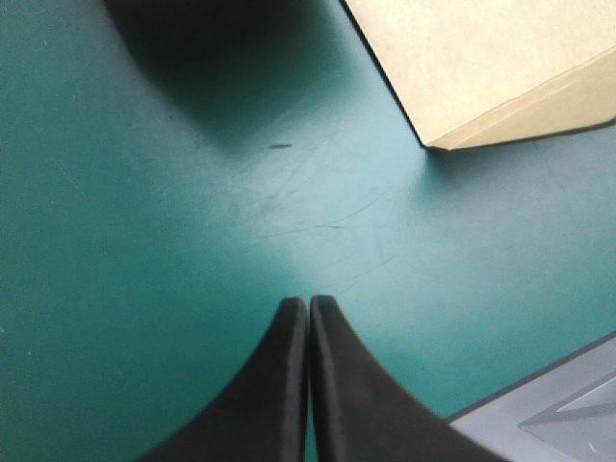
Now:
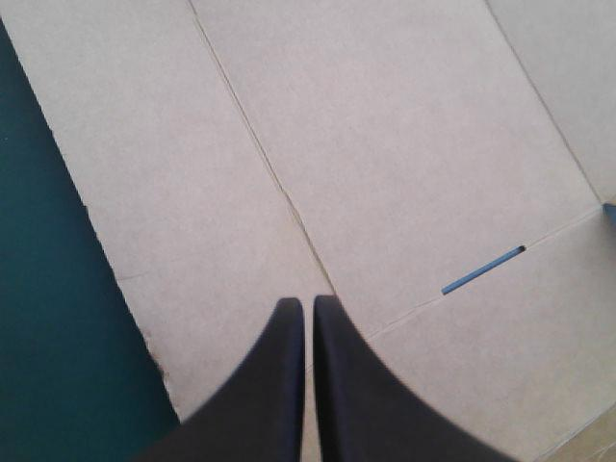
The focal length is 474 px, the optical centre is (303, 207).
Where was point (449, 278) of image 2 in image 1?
out of view
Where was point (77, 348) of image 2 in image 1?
out of view
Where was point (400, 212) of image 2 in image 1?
out of view
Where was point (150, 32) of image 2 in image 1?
out of view
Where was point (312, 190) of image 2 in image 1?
out of view
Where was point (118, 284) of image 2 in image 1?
out of view
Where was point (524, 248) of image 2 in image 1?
out of view
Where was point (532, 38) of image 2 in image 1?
out of view
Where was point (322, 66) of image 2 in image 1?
out of view
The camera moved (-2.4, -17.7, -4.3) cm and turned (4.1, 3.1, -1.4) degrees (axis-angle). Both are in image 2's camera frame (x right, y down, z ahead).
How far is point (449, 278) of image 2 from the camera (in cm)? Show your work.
Match in image 1: out of view, so can't triangulate
Depth by eye ≈ 28.8 cm
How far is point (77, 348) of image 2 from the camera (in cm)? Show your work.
Match in image 1: out of view, so can't triangulate
Depth by eye ≈ 24.5 cm
